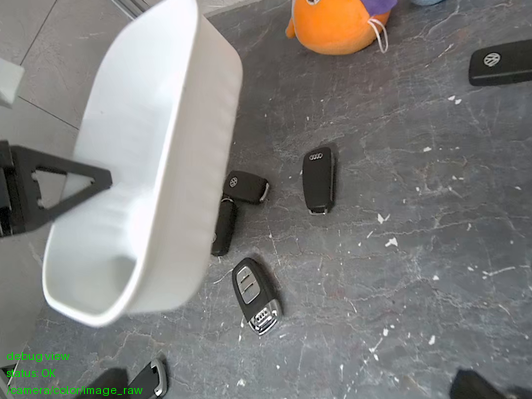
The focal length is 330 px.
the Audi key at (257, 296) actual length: 8 centimeters
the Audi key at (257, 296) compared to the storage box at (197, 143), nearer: The storage box
